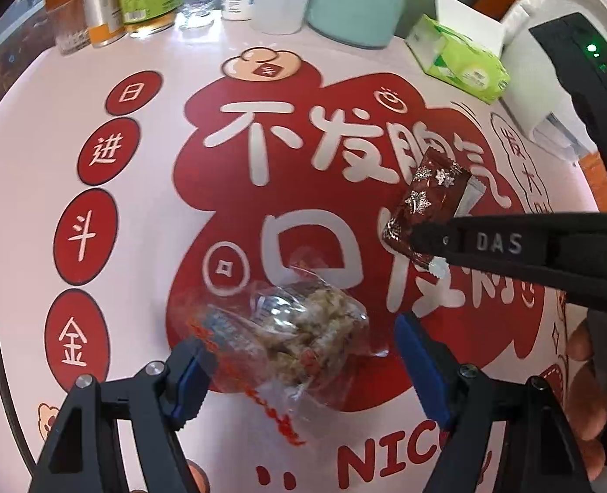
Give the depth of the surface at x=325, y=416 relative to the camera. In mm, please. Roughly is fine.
121 millimeters.
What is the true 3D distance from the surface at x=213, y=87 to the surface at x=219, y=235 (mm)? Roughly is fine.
133 millimeters.
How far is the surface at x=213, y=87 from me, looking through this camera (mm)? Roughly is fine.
184 millimeters.
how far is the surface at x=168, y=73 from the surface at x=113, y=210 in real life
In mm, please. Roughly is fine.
143 millimeters.
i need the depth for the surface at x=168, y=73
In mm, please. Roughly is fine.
183 millimeters.
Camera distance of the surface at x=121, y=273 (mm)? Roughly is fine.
125 millimeters.
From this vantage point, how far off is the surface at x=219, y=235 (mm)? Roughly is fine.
144 millimeters.
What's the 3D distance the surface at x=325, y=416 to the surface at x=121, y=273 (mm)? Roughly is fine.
136 millimeters.
